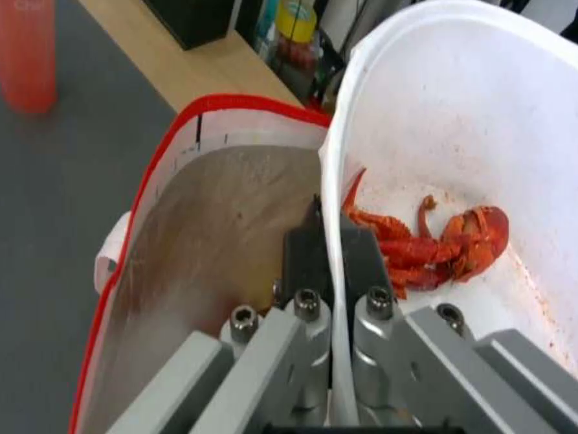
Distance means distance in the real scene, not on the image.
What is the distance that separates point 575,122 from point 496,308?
0.09 metres

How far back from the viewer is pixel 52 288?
1.158 feet

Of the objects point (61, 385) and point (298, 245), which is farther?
point (61, 385)

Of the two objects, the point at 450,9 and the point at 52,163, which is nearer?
the point at 450,9

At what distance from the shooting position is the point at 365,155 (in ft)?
0.61

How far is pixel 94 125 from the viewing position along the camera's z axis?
46.0 centimetres

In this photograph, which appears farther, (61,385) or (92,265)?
(92,265)

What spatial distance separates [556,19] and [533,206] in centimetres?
241.7

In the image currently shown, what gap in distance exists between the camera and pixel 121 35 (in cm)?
56.3

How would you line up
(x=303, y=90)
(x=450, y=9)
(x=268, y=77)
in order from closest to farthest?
(x=450, y=9)
(x=268, y=77)
(x=303, y=90)

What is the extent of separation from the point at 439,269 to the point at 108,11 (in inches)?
25.52

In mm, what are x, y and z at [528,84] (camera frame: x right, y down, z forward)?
(132, -55, 170)

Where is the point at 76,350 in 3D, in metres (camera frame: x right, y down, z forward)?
(-0.228, 0.107, 0.338)

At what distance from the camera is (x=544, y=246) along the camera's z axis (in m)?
0.19

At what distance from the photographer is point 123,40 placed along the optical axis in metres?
0.56

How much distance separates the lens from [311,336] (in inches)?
3.48

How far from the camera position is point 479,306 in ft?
0.64

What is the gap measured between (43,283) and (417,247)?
1.277ft

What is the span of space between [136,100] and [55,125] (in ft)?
0.39

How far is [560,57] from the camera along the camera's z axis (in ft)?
0.52

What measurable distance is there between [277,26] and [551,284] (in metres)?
0.86

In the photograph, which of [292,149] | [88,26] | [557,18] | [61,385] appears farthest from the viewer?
[557,18]

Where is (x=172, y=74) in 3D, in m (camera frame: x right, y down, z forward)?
(-0.212, -0.195, 0.577)
